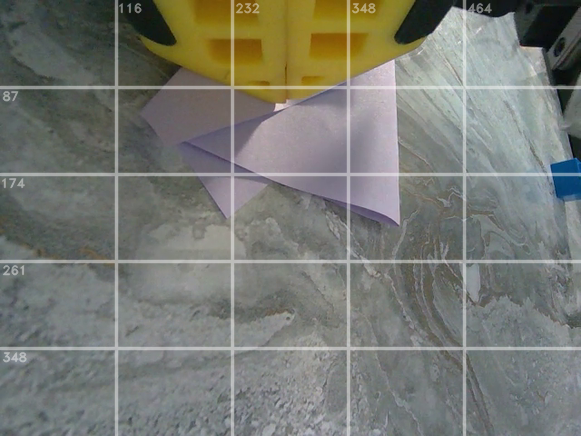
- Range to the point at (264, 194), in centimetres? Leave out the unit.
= 8.5
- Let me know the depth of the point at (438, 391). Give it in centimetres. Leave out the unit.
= 12.1
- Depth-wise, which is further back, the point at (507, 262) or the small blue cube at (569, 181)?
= small blue cube at (569, 181)
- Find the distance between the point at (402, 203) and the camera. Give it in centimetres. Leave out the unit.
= 12.8
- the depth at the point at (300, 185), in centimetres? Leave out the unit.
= 9.3
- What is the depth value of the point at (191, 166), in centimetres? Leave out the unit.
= 7.3
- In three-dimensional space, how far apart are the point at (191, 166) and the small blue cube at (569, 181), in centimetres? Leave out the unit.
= 36.0
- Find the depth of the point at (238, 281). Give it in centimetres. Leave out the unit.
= 7.6
